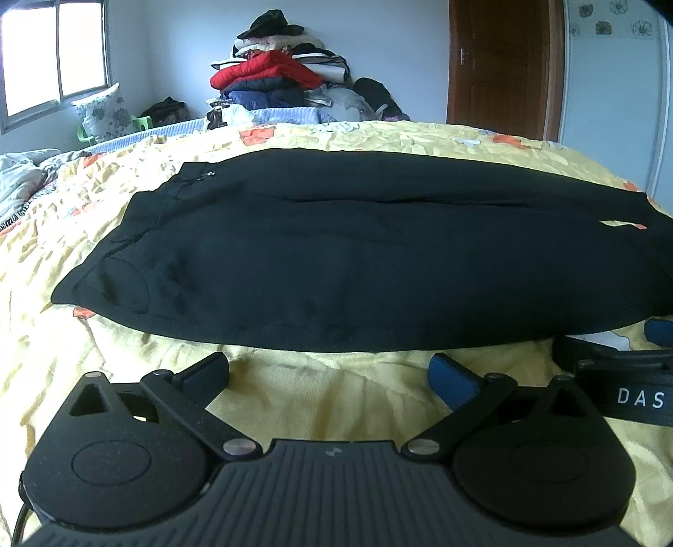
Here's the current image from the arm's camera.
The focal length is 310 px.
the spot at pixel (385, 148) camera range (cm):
46.7
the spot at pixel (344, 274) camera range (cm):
19.9
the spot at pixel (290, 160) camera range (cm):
33.1
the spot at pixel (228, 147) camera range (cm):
54.9
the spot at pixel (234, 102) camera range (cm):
159.6
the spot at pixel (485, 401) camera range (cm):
7.8
